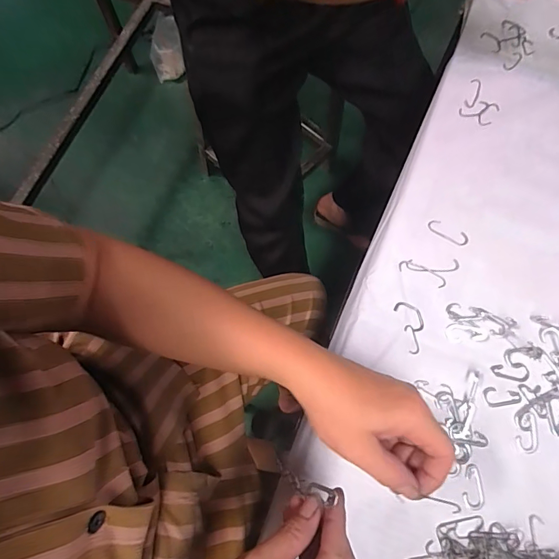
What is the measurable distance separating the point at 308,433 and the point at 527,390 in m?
0.215

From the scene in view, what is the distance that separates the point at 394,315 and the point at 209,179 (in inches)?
40.79

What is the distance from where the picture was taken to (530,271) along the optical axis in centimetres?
44.4

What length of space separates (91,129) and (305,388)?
140.0cm

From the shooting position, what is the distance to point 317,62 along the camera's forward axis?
66.3 cm

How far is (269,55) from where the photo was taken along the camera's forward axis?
0.636 metres

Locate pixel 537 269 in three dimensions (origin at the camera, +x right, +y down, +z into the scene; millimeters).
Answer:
(275, -10, 444)

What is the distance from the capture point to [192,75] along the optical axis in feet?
2.207

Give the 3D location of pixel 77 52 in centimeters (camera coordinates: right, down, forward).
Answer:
(-75.8, -85.3, 156.9)

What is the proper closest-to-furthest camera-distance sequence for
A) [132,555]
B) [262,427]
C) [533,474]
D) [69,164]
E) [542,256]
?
[132,555], [533,474], [542,256], [262,427], [69,164]

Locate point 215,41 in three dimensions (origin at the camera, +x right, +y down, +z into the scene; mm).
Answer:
(-95, -357, 625)

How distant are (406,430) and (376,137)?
0.721 m

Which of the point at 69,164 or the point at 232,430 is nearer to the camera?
the point at 232,430

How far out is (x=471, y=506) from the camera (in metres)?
0.373

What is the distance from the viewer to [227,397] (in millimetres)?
488

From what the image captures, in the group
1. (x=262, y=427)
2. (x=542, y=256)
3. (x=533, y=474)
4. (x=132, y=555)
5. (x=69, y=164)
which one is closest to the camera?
(x=132, y=555)

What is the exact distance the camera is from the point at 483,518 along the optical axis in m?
0.369

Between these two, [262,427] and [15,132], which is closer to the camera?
[262,427]

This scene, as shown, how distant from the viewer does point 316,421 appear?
28.9 centimetres

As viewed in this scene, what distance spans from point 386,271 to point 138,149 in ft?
3.860

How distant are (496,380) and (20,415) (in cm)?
39.4

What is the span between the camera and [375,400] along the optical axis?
277 mm

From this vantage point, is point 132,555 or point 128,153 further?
point 128,153
